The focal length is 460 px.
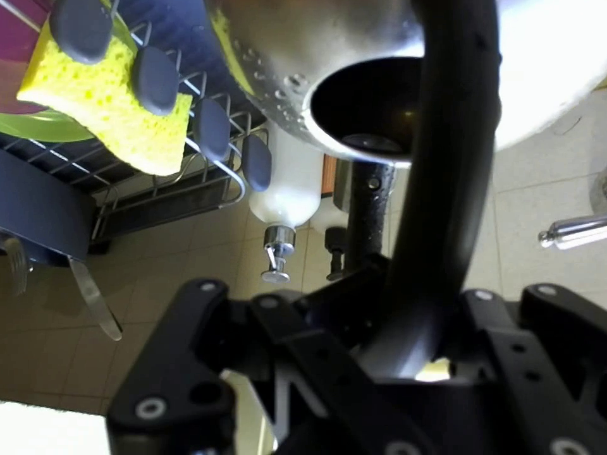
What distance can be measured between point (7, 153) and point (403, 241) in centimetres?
61.0

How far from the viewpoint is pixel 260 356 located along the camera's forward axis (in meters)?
0.115

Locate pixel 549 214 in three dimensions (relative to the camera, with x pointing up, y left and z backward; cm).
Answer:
(1.2, -22.4, -43.3)

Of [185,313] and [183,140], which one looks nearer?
[185,313]

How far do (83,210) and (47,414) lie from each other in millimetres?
320

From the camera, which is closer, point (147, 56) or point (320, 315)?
point (320, 315)

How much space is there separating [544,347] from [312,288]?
426mm

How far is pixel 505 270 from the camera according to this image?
433mm

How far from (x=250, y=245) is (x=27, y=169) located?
30.3cm

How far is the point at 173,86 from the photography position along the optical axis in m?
0.353

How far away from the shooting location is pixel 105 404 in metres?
0.655

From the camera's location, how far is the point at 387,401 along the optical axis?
7.9 cm

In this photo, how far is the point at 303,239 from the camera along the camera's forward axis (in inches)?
22.58

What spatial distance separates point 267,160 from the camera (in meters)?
0.444

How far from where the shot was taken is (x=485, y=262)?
446 mm

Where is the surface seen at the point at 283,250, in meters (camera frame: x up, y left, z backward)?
(-0.023, 0.020, -0.453)

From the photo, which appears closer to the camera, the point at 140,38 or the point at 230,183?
the point at 140,38
